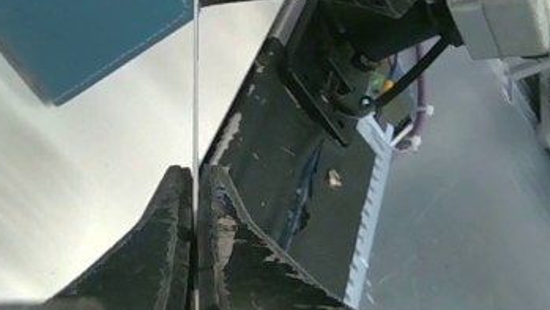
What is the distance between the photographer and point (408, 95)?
54.4cm

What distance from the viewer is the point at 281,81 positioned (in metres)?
0.407

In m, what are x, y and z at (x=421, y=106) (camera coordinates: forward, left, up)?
(0.555, -0.115, 0.040)

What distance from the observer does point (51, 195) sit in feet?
0.827

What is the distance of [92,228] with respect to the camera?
263mm

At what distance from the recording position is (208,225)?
0.351 feet

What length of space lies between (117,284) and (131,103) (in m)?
0.226

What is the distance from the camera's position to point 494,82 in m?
0.758

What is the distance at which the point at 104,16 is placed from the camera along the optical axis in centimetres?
23.9

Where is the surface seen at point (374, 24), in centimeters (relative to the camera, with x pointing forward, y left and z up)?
(44.8, -6.4, 8.6)

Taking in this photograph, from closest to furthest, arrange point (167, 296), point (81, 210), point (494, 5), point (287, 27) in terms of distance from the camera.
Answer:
point (167, 296) → point (494, 5) → point (81, 210) → point (287, 27)

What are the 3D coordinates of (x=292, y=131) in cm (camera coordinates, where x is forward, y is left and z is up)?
(39.9, -0.9, 1.4)

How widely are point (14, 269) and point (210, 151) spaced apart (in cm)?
12.7

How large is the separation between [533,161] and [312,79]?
17.29 inches

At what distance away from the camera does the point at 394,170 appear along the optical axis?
491 millimetres

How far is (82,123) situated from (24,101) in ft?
0.093

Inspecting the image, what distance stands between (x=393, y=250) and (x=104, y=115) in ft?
0.765

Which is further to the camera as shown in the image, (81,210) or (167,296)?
(81,210)

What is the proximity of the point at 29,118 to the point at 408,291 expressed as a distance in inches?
11.16

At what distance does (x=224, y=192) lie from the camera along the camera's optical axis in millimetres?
125

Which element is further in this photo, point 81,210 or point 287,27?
point 287,27

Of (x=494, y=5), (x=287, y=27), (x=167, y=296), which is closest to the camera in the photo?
(x=167, y=296)

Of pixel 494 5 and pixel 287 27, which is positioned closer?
pixel 494 5
